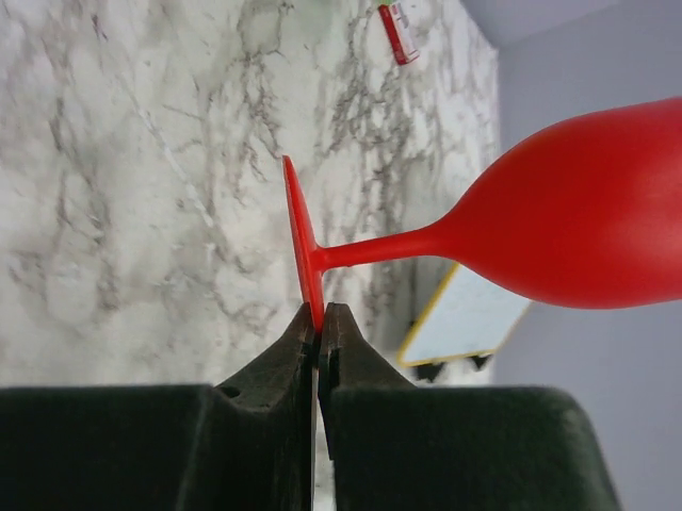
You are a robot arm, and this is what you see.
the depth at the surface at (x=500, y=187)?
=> It's about 5.7 inches away.
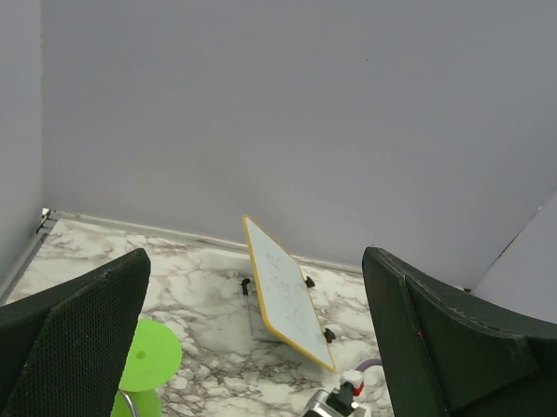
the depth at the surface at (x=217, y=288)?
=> It's about 30.1 inches away.
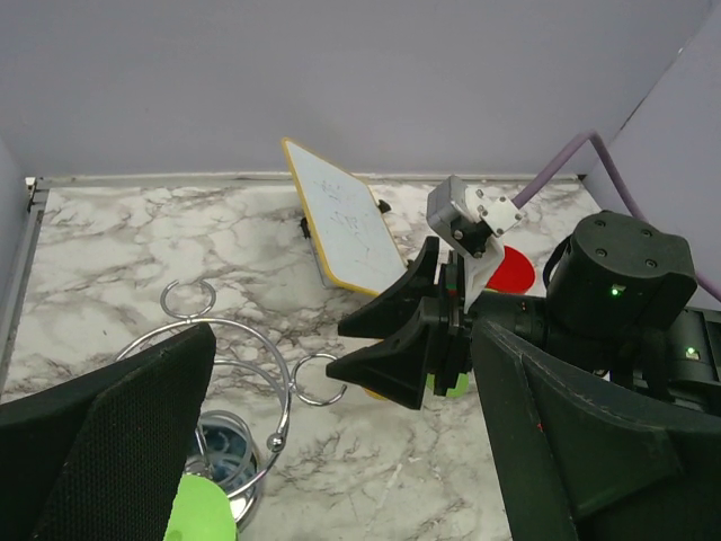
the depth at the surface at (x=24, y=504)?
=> It's about 2.5 inches away.
